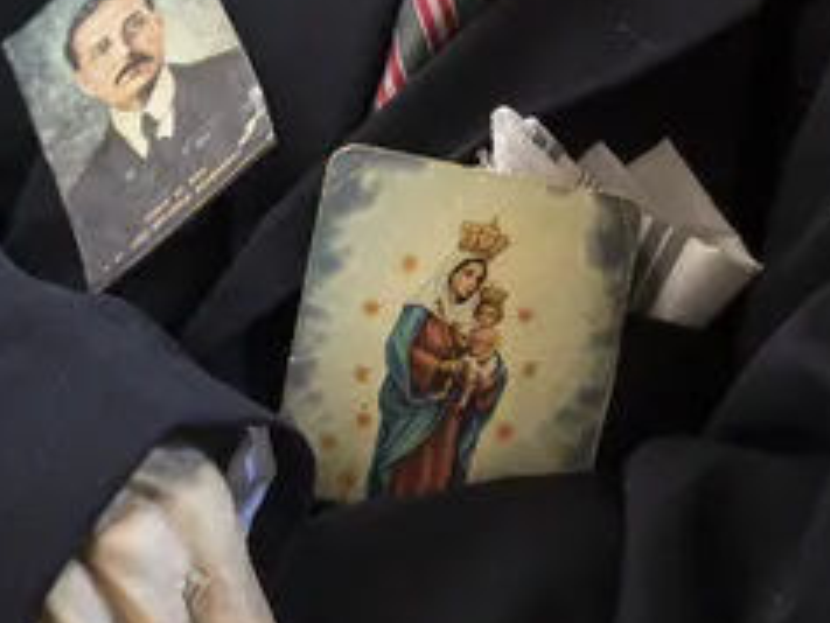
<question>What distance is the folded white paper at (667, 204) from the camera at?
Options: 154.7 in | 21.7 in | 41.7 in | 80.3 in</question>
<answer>41.7 in</answer>
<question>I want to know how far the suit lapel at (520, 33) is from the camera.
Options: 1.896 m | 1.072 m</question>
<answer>1.072 m</answer>
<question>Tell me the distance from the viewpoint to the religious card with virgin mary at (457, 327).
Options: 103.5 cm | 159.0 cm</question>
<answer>103.5 cm</answer>
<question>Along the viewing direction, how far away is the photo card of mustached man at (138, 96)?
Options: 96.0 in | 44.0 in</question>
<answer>44.0 in</answer>
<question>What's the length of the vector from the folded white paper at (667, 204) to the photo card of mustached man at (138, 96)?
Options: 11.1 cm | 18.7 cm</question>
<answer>18.7 cm</answer>
